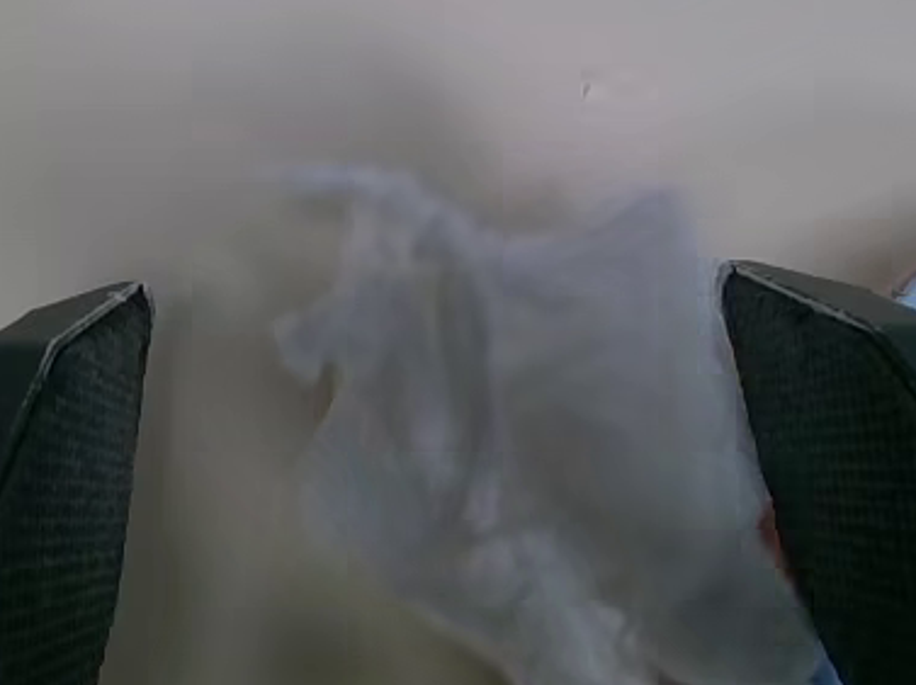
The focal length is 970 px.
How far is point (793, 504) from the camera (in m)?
0.083
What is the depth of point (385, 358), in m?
0.104
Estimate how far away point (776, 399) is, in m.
0.086
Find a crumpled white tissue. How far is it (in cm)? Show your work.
Position in the image: (530, 426)
Opposite edges: (311, 509), (737, 393)
Apparent span = √((737 - 311)² + (509 - 393)²) = 442 px
Actual span ≈ 4.5 cm
Depth = focal length × actual span / apparent span = 970 × 4.5 / 442 = 9.9 cm
